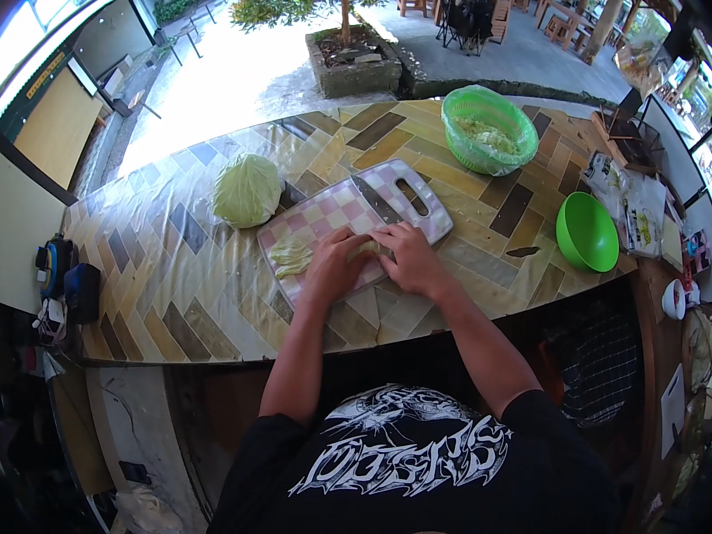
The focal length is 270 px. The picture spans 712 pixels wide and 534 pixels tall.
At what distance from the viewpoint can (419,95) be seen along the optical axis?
215.8 centimetres

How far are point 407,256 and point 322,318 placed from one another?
16.7cm

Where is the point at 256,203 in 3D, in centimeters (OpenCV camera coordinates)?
(-19.0, -12.1, 49.0)

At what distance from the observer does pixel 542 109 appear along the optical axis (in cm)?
65.4

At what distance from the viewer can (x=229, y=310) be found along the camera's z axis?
499mm

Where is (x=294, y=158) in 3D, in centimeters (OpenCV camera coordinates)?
(-14.8, -25.8, 60.4)

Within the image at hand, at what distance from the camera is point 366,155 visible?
0.595 meters

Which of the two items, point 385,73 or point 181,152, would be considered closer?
point 181,152

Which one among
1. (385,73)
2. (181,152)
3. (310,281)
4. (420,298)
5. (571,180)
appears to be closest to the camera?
(310,281)

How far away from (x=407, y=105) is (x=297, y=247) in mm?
490

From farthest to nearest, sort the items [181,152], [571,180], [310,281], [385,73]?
[385,73] → [181,152] → [571,180] → [310,281]

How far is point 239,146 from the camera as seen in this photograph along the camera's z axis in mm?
626

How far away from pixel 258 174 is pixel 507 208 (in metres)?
0.538

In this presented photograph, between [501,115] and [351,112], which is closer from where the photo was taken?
[501,115]

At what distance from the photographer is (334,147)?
1.985ft

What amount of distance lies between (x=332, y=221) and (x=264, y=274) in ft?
0.560

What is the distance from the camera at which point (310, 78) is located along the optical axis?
211.4 centimetres

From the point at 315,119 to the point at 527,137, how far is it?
53.4 centimetres

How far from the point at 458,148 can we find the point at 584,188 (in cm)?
45.3

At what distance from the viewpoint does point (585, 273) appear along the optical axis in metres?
0.490

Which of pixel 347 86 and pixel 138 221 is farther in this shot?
pixel 347 86

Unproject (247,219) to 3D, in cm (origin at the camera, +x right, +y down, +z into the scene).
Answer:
(-21.1, -9.0, 49.6)

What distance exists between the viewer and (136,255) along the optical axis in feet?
1.803
